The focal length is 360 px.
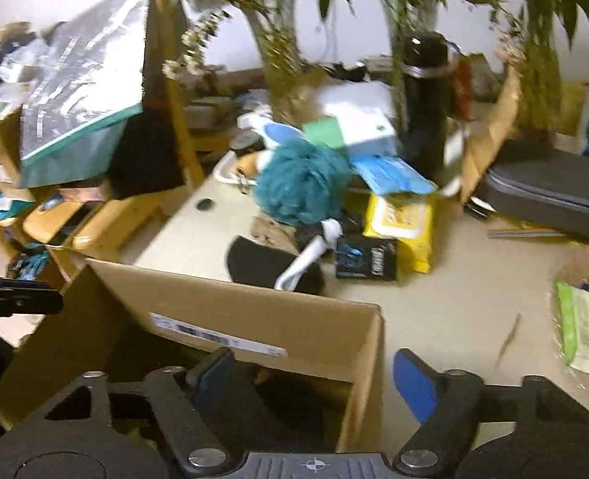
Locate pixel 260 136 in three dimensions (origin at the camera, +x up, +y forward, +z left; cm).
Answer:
(19.5, 67.1, 6.5)

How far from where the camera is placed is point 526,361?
0.996ft

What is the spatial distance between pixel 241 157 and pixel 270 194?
224 mm

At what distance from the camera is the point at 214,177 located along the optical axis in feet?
2.256

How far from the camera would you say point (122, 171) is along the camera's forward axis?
749mm

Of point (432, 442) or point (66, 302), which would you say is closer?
point (432, 442)

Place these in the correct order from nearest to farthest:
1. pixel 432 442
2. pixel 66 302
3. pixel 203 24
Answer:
pixel 432 442 → pixel 66 302 → pixel 203 24

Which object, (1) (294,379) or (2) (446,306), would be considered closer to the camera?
(1) (294,379)

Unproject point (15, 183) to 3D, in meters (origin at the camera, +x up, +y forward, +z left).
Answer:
(0.195, 0.875, 0.875)

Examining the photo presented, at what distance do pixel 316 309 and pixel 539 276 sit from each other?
0.342 meters

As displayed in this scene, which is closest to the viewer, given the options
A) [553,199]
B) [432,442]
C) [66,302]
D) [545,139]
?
[432,442]

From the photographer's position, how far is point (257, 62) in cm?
123.2

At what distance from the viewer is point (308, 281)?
408mm

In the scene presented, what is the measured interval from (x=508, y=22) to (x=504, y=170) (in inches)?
8.27

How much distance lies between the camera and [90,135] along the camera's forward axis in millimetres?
720

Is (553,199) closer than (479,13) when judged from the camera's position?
Yes

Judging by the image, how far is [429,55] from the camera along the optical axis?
0.386m

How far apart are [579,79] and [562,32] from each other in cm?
15.0

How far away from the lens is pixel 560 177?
38.4 cm

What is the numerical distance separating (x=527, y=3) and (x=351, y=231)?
19.14 inches

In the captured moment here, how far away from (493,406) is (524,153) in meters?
0.494

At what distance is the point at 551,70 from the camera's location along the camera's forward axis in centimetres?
44.8

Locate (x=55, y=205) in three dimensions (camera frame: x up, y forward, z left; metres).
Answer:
(0.105, 0.834, 0.655)
